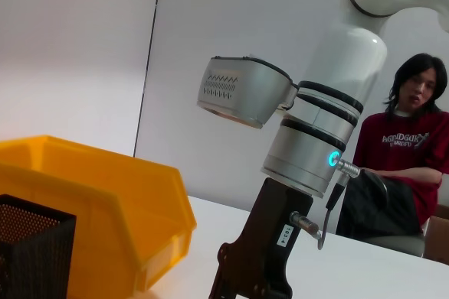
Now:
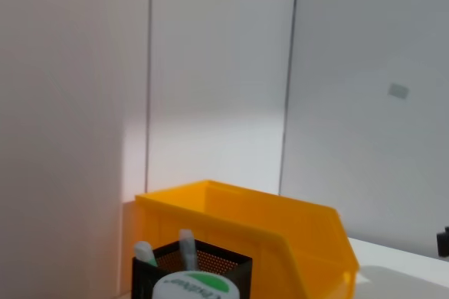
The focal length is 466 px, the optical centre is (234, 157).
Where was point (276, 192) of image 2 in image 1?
[132, 153]
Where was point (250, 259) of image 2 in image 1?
[74, 217]
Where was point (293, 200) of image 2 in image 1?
[137, 160]
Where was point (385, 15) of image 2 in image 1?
out of view
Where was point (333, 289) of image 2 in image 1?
[166, 246]
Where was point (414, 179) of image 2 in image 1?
[262, 145]
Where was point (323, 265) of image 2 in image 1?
[162, 224]
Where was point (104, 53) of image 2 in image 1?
out of view
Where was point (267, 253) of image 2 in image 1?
[97, 211]
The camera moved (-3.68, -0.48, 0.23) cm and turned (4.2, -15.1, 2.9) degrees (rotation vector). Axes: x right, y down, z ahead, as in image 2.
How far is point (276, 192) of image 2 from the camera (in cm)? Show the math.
Same point in image 1: (132, 153)
Lens distortion: small
Without the rotation = (132, 153) rotated by (-4.2, 15.1, -2.9) degrees = (257, 189)
Parallax in x = 257 - 276 = -19 px
Pixels from centre = 257 - 234 = 23 px
Depth = (focal length × move right - pixels from centre × move ahead) / parallax = (466 × (-3.68) - 23 × 0.23) / (-19) = (-1714.88 - 5.29) / (-19) = -1720.17 / (-19) = 90.5 cm
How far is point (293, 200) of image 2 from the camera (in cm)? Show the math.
Same point in image 1: (137, 160)
Lens distortion: small
Without the rotation = (137, 160) rotated by (-4.2, 15.1, -2.9) degrees = (262, 196)
Parallax in x = 262 - 293 = -31 px
Pixels from centre = 262 - 234 = 28 px
Depth = (focal length × move right - pixels from centre × move ahead) / parallax = (466 × (-3.68) - 28 × 0.23) / (-31) = (-1714.88 - 6.44) / (-31) = -1721.32 / (-31) = 55.5 cm
